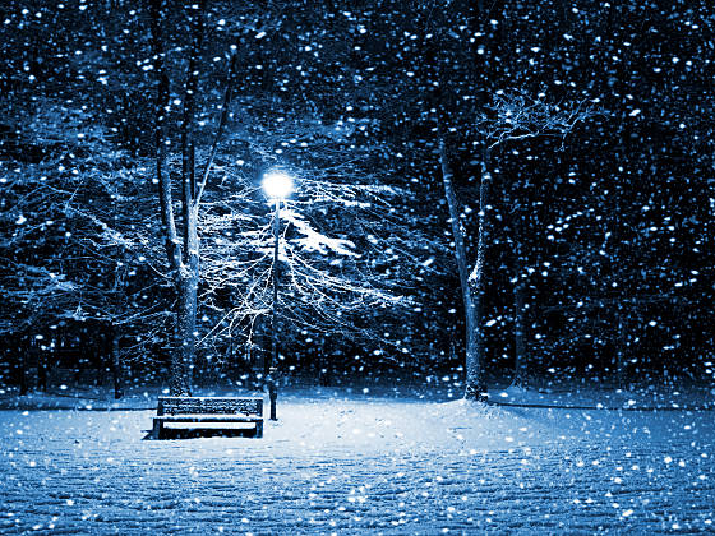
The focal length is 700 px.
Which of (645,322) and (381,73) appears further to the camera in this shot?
(645,322)

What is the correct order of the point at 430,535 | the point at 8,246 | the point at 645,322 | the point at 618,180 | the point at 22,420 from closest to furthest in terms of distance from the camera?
the point at 430,535, the point at 22,420, the point at 8,246, the point at 618,180, the point at 645,322

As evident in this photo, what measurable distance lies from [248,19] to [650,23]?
11506mm

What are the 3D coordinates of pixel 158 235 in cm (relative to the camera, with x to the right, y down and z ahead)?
(-514, -84, 1820)

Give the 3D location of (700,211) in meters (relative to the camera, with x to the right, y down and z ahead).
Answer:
(12.51, -2.07, 25.67)

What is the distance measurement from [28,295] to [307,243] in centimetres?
708

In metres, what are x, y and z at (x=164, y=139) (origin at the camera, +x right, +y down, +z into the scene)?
(-4.35, -2.88, 15.80)

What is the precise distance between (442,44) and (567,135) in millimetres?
7871

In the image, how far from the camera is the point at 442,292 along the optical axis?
2969cm

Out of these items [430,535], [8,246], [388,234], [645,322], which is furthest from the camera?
[645,322]

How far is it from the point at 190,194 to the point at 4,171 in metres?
4.52

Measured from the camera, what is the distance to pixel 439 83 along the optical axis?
18.3 metres

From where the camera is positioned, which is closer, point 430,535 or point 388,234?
point 430,535

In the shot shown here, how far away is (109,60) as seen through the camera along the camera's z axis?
674 inches

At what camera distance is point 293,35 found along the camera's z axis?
16.9m

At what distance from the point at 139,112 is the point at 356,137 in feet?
19.7

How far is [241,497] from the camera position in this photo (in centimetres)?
764

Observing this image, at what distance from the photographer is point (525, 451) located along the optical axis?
36.9ft

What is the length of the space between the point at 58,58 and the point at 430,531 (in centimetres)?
1775

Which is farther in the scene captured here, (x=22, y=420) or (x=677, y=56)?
(x=677, y=56)

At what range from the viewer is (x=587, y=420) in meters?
15.8

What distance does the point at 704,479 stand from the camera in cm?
872

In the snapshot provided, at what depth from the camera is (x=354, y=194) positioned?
18031 mm
